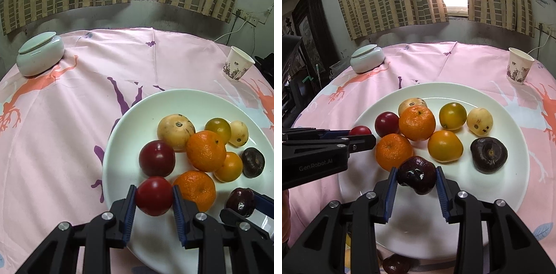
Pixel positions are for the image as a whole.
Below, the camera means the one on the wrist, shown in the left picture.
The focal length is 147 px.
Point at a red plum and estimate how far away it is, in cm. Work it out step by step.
Pixel: (153, 199)
Edge pixels: (135, 196), (173, 196)
Span in the image = 173 - 135 = 38 px
True span ≈ 2.9 cm
Distance from the camera = focal length · true span / span in the image = 147 · 2.9 / 38 = 11.2 cm
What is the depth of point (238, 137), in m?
0.19
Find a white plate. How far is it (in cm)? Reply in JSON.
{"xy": [115, 148], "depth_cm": 14.9}
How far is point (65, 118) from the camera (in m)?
0.19
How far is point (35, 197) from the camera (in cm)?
13.3
